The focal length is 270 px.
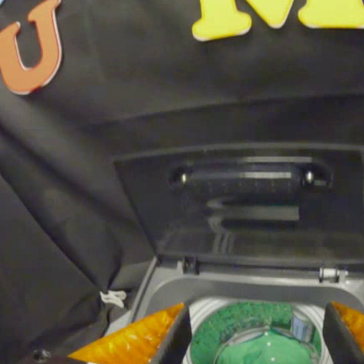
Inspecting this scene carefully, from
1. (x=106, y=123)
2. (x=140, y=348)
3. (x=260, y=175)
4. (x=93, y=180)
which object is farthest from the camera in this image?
(x=93, y=180)

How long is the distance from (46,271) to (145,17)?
0.986m

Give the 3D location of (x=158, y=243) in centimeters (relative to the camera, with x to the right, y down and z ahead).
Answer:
(-4.0, 10.9, 41.6)

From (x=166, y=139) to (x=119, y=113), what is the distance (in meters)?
0.142

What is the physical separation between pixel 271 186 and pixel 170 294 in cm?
25.7

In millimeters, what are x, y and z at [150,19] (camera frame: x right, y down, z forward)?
(-99, -386, 470)

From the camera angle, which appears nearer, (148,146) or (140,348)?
(140,348)

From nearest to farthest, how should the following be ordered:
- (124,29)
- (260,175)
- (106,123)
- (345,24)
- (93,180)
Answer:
(260,175) → (345,24) → (124,29) → (106,123) → (93,180)

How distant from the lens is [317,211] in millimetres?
297

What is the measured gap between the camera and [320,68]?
0.446m

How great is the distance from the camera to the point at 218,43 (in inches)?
18.70

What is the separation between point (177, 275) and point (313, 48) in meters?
0.536

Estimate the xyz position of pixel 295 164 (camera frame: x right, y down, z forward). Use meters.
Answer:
(0.122, -0.023, 0.275)

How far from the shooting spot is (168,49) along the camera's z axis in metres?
0.507

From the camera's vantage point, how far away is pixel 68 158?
76.6 cm

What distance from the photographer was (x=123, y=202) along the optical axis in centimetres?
84.6

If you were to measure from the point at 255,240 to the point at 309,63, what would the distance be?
1.325ft

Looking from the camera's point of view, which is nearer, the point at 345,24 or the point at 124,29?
the point at 345,24

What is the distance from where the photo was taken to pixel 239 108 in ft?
1.824

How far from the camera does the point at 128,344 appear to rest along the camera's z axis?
10.2 cm

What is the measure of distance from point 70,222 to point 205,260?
2.315ft

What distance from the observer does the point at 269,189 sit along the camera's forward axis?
302 millimetres

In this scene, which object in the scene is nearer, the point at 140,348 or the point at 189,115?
the point at 140,348
